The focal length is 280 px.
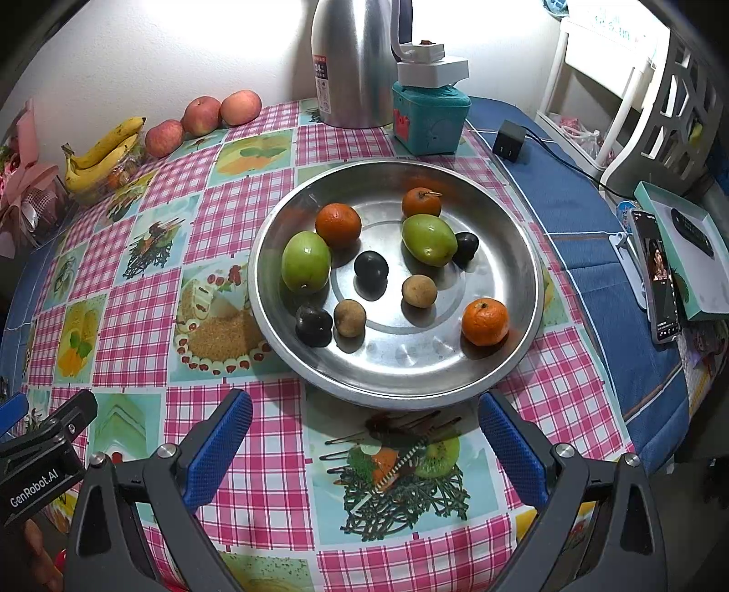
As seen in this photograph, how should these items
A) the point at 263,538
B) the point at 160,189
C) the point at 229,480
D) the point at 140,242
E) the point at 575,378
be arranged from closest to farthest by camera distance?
the point at 263,538 < the point at 229,480 < the point at 575,378 < the point at 140,242 < the point at 160,189

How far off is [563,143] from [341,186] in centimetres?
50.0

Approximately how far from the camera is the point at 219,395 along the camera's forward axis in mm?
187

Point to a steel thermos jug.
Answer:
(353, 63)

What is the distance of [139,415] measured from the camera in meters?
0.175

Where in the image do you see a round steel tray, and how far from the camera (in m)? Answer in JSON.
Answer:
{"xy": [396, 382], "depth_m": 0.183}

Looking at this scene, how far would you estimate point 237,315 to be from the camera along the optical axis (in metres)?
0.217

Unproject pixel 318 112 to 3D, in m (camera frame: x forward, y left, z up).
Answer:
(0.373, 0.075, 0.333)

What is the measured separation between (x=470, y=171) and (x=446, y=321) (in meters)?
0.208

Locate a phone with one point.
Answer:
[658, 278]

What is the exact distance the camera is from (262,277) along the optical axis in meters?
0.199

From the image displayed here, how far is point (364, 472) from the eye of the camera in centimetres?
15.4

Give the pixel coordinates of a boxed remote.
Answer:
(692, 246)

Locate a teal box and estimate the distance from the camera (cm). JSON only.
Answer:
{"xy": [431, 119], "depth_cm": 25.1}

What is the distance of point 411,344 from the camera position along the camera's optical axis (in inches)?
7.96

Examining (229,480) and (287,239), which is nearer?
(229,480)

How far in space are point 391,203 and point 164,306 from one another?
0.811ft

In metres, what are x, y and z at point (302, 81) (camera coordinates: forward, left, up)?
(0.371, 0.111, 0.424)

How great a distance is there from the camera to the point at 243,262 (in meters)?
0.238

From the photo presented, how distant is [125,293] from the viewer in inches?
9.10

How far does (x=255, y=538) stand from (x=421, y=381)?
0.157 meters

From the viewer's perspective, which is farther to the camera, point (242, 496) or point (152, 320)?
point (152, 320)
